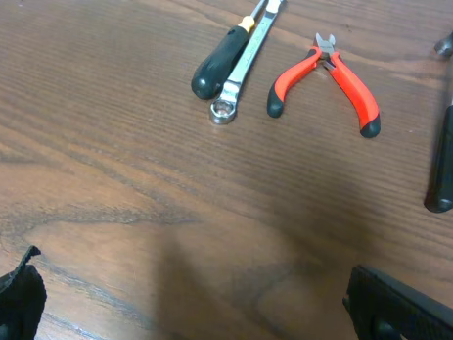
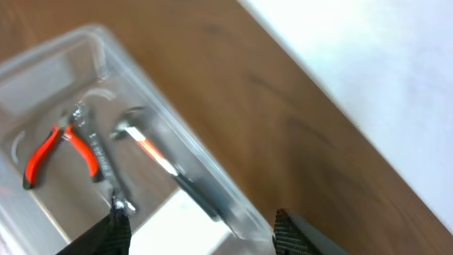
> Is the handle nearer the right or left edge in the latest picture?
left
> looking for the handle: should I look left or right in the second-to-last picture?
right
